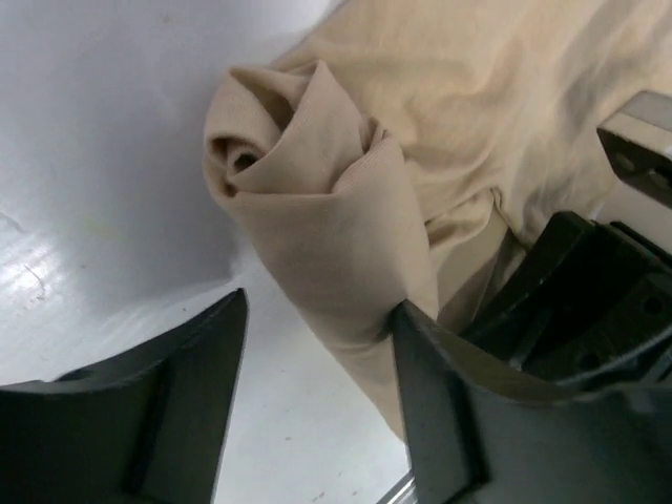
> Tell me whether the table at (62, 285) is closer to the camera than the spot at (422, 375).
No.
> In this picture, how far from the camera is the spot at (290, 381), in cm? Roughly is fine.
21 cm.
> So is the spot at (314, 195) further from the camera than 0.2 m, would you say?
No.
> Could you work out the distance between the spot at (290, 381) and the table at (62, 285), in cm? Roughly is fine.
12 cm.
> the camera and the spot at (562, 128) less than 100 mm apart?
No.
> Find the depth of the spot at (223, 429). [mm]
121 mm.
